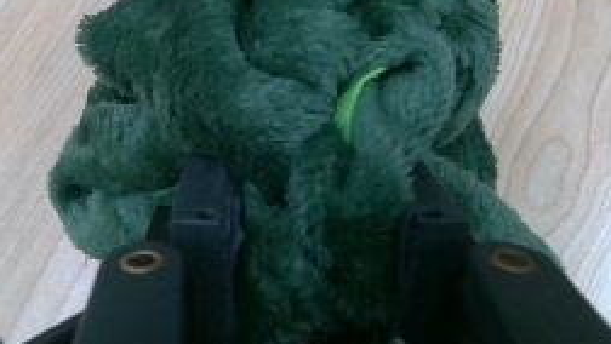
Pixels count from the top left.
Out of the point at column 40, row 325 and the green plush toy at column 297, row 100, which one is the farther away?
Options: the point at column 40, row 325 | the green plush toy at column 297, row 100
the point at column 40, row 325
How far is the point at column 520, row 25 from me, looking through this camera?
Options: 0.18 m | 0.13 m
0.18 m
From where this photo was taken, how far away is the point at column 396, row 81?
Options: 0.17 m | 0.33 m | 0.66 m | 0.08 m
0.08 m
Need depth of the point at column 457, row 228 from the camera.
Options: 0.08 m | 0.27 m | 0.04 m | 0.14 m
0.08 m
what depth is the point at column 175, row 245 at
Options: 0.07 m | 0.02 m | 0.04 m
0.07 m
Give me the depth of the point at column 183, row 146.
Options: 0.15 m | 0.09 m | 0.05 m
0.09 m
Compute the norm of the vector from the green plush toy at column 297, row 100 to the point at column 134, row 32.
Options: 0.03 m | 0.02 m | 0.04 m | 0.01 m
0.04 m
How far away from the viewer does the point at column 134, row 32 sit?
Options: 0.06 m | 0.10 m | 0.04 m | 0.02 m
0.10 m
